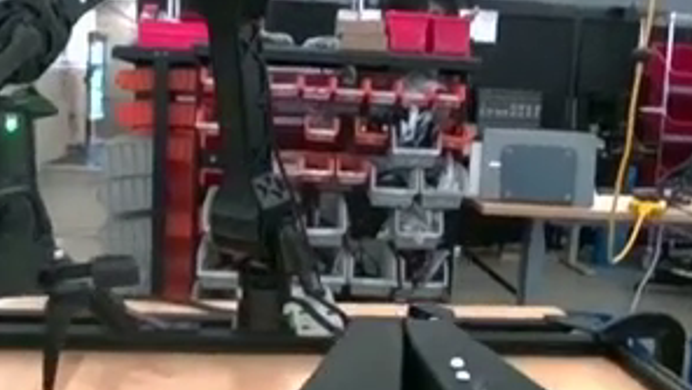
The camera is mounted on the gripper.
Comparing the spot at (22, 38) with the spot at (330, 239), the object at greater depth is the spot at (330, 239).
Comparing the spot at (43, 10) with the spot at (337, 213), the object at greater depth is the spot at (337, 213).
Comparing the spot at (529, 40) with the spot at (365, 246), the object at greater depth is the spot at (529, 40).
Measured point to point, the spot at (337, 213) and the spot at (330, 239) are 0.1 meters apart.
